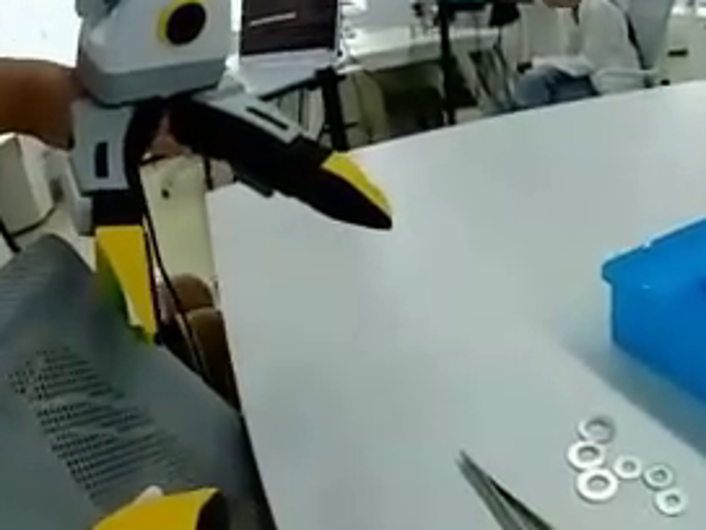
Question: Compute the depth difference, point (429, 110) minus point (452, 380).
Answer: approximately 2533 mm

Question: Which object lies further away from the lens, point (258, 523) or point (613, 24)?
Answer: point (613, 24)

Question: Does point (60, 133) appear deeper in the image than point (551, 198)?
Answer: no

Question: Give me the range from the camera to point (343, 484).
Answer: approximately 267 mm

